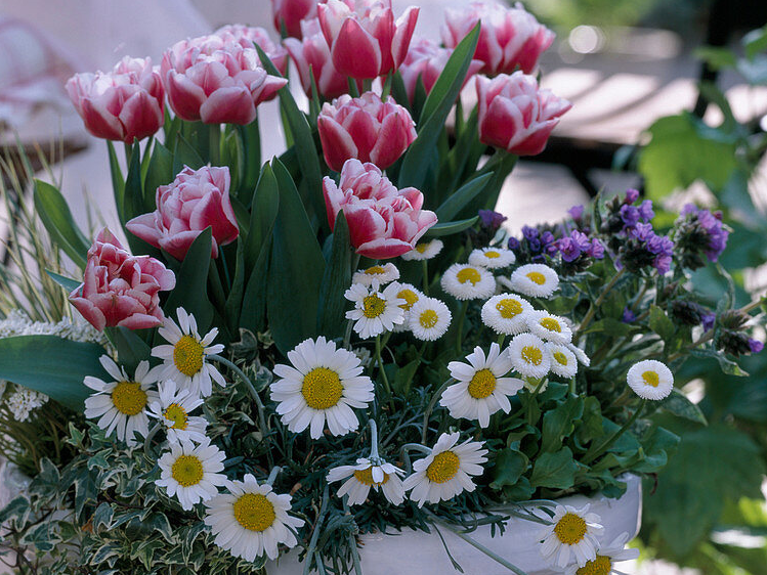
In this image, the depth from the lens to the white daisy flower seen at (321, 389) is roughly 44.3 inches.
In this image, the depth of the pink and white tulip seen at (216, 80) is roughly 45.8 inches.
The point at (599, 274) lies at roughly 50.6 inches from the camera.
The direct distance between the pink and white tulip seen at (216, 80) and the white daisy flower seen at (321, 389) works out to 8.3 inches.
